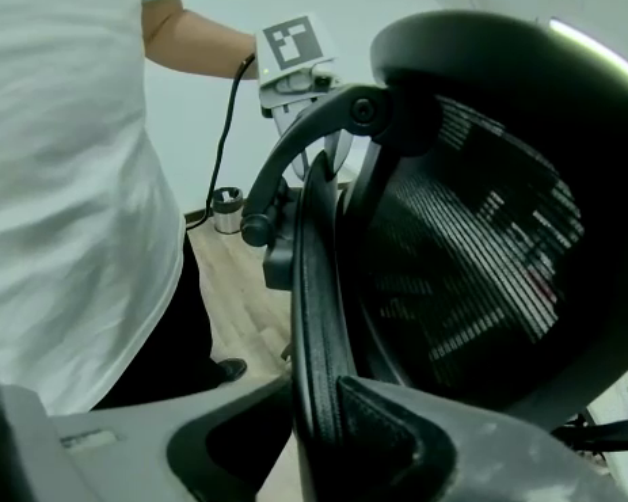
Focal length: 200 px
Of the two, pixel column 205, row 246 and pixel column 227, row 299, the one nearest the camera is pixel column 227, row 299.
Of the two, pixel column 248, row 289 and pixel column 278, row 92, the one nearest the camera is pixel column 278, row 92.
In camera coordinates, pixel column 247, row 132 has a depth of 1.59 m.
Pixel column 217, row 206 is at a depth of 1.63 m.
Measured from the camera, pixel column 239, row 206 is 1.68 m away.
